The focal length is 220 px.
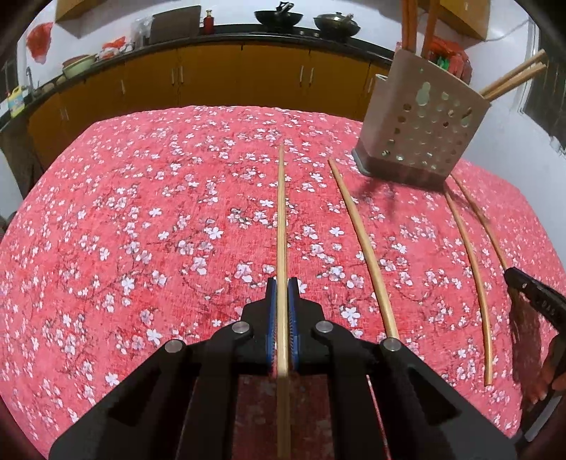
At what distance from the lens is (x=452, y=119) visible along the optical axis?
0.154 m

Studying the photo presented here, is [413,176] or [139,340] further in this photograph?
[413,176]

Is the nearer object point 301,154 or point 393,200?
point 393,200

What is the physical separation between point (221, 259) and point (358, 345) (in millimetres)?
103

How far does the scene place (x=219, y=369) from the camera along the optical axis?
0.171ft

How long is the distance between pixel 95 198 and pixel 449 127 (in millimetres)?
374

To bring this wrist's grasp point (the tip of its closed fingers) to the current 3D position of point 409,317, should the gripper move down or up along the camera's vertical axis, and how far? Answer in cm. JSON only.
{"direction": "down", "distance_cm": 2.6}

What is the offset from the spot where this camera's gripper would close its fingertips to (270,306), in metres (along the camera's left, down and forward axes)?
(0.005, -0.002, -0.042)

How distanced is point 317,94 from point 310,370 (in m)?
1.402

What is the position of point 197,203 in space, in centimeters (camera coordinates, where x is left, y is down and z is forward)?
(7.0, -2.2, 16.8)

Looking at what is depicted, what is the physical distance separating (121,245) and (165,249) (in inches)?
1.61

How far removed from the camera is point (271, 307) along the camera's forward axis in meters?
0.088

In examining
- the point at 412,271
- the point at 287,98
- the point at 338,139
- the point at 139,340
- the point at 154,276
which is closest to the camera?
the point at 139,340

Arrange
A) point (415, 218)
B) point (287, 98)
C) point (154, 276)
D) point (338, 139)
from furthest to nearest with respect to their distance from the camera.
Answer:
point (287, 98)
point (338, 139)
point (415, 218)
point (154, 276)

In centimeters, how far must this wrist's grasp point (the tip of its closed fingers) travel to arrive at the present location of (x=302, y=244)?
3.7

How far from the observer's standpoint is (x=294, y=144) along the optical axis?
0.244 m

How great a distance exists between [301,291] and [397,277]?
0.075 meters

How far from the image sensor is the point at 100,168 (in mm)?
188

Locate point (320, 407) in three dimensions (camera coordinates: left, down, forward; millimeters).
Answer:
(-20, 95, 86)

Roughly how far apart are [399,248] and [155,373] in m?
0.179

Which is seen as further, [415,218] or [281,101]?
[281,101]

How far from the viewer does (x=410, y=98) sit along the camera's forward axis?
147 mm

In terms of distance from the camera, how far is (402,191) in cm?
21.5

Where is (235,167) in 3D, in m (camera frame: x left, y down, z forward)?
(0.046, -0.061, 0.205)

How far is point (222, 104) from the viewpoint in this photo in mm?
1144

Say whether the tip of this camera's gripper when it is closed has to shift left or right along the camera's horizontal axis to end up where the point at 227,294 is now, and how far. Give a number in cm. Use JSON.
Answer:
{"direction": "left", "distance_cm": 3.2}

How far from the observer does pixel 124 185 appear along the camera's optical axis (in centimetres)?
17.3
